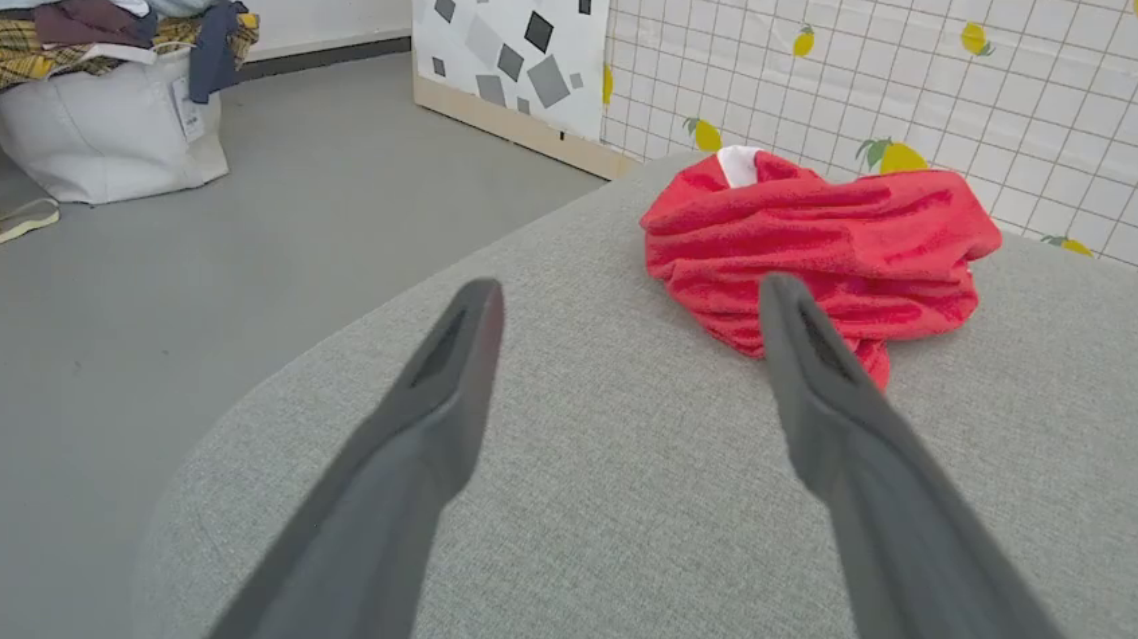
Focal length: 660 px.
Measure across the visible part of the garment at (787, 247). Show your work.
Real size ≈ 17.4 cm
Edges: (646, 213), (977, 295)
Size in the image = √((977 − 646)² + (295 − 213)²) = 341 px
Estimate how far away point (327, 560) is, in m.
0.062
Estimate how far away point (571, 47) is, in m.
1.254
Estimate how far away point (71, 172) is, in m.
1.117
